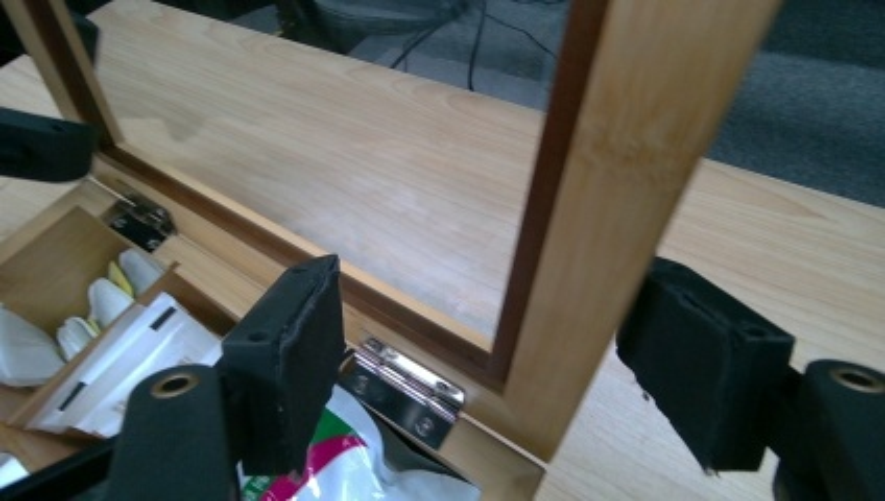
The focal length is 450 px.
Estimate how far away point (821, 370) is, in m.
0.063
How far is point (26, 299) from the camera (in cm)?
19.2
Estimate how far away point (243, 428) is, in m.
0.065
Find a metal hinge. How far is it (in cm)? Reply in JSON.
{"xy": [401, 391], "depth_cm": 13.5}
